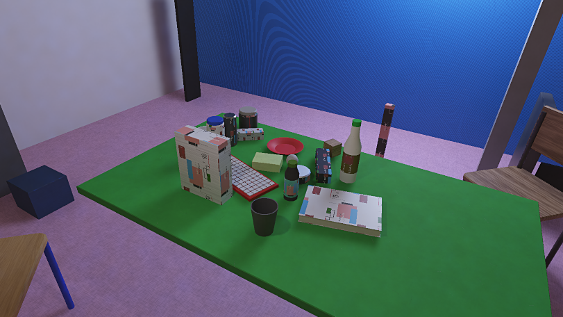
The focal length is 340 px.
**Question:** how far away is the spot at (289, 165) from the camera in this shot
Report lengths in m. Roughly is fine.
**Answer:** 1.1

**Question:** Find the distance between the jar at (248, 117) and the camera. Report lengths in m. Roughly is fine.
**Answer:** 1.5

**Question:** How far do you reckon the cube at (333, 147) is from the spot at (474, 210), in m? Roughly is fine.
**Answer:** 0.5

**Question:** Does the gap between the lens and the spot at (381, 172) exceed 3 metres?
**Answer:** no

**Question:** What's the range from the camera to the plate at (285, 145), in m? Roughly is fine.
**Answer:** 1.5

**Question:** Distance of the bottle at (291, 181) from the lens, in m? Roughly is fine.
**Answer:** 1.1

